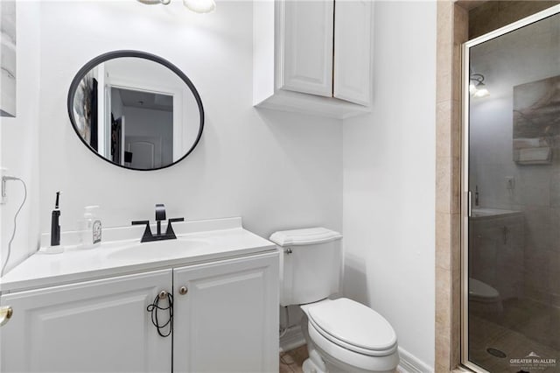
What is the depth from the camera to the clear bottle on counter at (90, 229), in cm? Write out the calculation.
Edges: (90, 205), (90, 247)
True size across the view ≈ 19.9 cm
Size in the image = 247 - 205 = 42 px
Focal length ≈ 270 px
Distance from the camera = focal length × true size / size in the image = 270 × 19.9 / 42 = 127.9 cm
